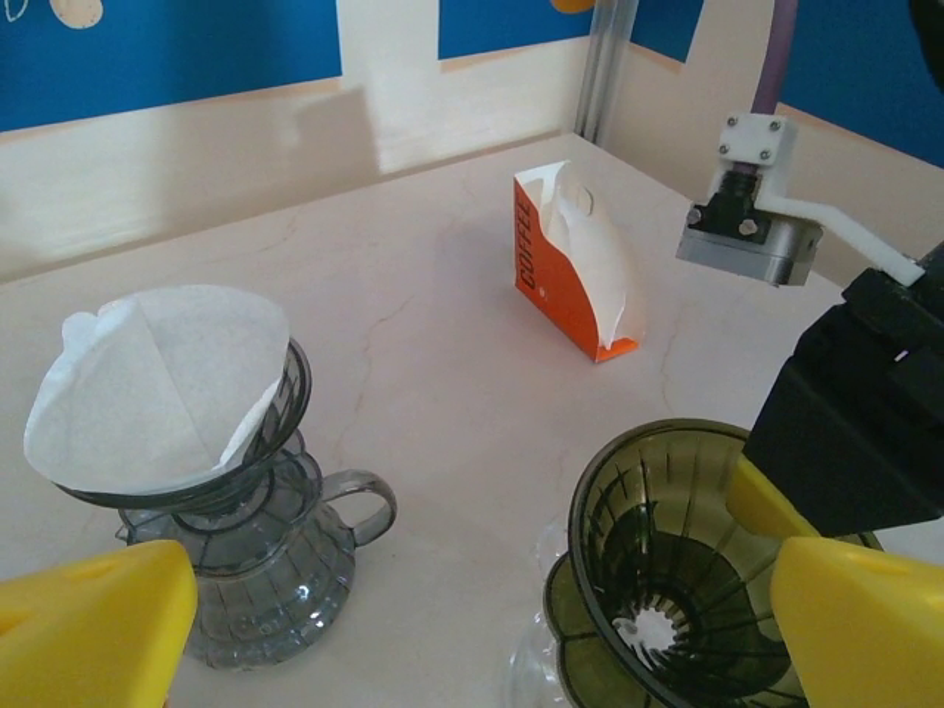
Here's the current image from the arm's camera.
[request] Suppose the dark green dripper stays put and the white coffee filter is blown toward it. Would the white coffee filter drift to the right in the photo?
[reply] yes
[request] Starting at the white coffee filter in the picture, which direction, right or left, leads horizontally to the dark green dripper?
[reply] right
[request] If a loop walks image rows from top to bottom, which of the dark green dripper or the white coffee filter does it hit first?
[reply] the white coffee filter
